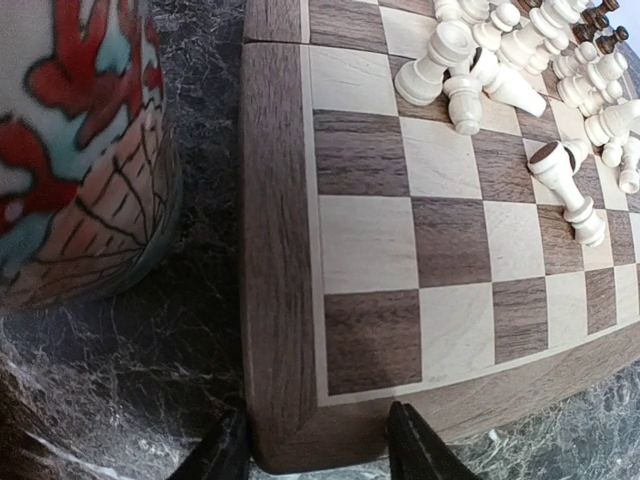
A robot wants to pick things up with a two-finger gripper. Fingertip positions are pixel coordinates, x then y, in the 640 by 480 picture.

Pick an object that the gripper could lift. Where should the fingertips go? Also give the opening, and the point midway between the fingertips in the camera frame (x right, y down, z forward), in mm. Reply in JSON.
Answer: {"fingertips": [[516, 135], [602, 252]], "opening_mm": 71, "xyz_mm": [109, -19, 118]}

